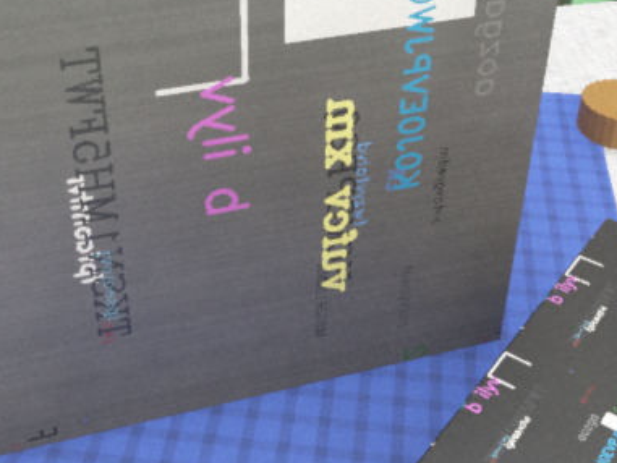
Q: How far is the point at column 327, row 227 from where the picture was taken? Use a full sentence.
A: The distance from the camera to the point at column 327, row 227 is 32.0 centimetres.
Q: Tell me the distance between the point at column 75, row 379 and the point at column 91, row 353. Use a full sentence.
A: The vector from the point at column 75, row 379 to the point at column 91, row 353 has a length of 1.2 centimetres.
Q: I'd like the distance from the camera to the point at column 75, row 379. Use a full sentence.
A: The camera sees the point at column 75, row 379 at a depth of 32.5 centimetres.
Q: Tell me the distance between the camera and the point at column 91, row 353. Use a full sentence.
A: The camera sees the point at column 91, row 353 at a depth of 32.1 centimetres.
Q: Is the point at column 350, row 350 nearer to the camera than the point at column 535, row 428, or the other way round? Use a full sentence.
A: Comparing the point at column 535, row 428 with the point at column 350, row 350, the nearer to the camera is the point at column 535, row 428.
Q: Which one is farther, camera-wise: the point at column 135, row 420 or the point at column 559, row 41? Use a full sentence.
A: For the point at column 135, row 420 versus the point at column 559, row 41, the deeper object is the point at column 559, row 41.
